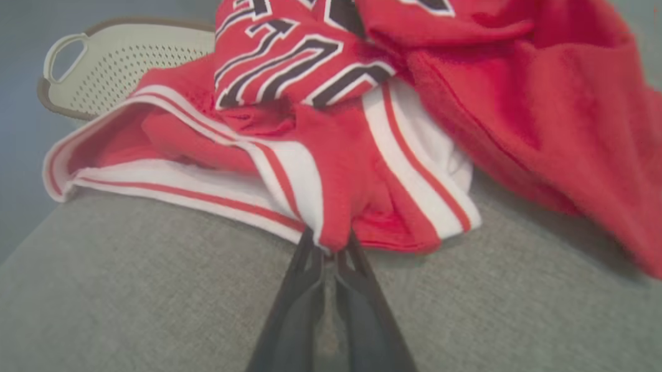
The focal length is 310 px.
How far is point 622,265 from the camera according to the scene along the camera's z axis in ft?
0.391

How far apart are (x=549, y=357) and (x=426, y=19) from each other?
0.420 ft

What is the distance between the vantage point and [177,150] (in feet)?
0.397

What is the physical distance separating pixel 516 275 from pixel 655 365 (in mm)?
56

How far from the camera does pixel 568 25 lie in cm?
10.9

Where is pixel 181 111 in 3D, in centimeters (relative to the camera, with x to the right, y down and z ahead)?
(-5.9, -3.0, 12.2)

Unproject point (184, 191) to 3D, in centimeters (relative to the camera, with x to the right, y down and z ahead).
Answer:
(-6.0, 0.2, 12.6)

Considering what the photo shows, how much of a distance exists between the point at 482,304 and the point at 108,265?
14.7 centimetres

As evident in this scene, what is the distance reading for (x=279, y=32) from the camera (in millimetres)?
128

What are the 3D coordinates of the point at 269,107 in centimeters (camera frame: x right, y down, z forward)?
(-2.4, -3.1, 12.1)

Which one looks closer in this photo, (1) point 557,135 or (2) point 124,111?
(1) point 557,135

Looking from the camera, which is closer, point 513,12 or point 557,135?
point 557,135

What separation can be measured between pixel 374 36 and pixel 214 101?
0.069 meters

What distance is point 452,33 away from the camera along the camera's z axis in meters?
0.111

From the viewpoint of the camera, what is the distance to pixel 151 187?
0.130m

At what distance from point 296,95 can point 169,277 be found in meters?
0.085

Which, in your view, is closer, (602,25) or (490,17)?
(602,25)

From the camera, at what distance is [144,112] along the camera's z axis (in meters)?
0.130

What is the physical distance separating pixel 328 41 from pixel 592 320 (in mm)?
146

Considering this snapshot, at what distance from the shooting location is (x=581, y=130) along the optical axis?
0.099 metres

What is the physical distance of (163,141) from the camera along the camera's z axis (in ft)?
0.401
